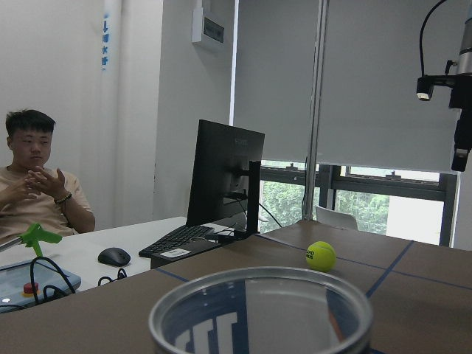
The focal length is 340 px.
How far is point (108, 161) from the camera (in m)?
2.481
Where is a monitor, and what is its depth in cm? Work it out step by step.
Position in the image: (228, 151)
Edges: (222, 219), (234, 127)
Size in the image = sqrt((234 - 222)^2 + (219 - 127)^2) = 93 px
Real size: about 31.4 cm
Distance = focal length * real size / size in the image = 340 * 31.4 / 93 = 114.8 cm
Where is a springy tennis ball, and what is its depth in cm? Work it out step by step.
Position in the image: (320, 252)
Edges: (306, 256), (335, 256)
Size in the image = 335 - 306 = 29 px
Real size: about 6.6 cm
Distance = focal length * real size / size in the image = 340 * 6.6 / 29 = 77.4 cm
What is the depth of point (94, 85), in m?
2.473
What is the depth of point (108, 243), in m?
1.227
